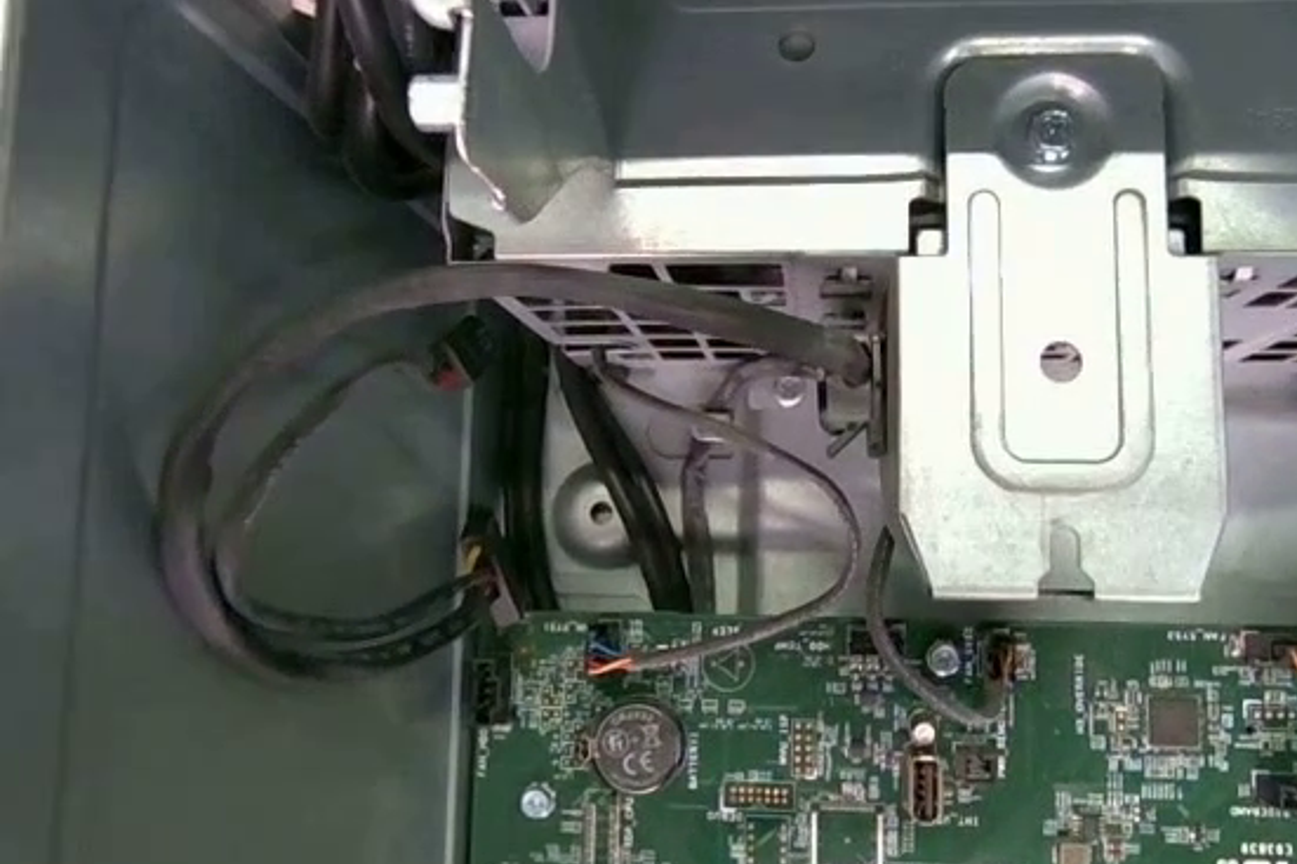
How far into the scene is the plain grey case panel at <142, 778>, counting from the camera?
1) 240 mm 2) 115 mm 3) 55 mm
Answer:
2)
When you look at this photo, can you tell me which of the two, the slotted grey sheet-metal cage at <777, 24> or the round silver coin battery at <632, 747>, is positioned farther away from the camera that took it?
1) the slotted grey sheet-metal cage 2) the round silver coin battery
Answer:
2)
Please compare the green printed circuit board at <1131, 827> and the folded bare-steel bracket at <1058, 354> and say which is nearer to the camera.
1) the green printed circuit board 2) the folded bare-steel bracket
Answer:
2)
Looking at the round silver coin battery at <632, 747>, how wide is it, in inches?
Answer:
0.9 in
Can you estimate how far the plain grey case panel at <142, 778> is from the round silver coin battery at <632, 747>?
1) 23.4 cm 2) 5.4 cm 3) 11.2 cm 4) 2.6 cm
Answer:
3)
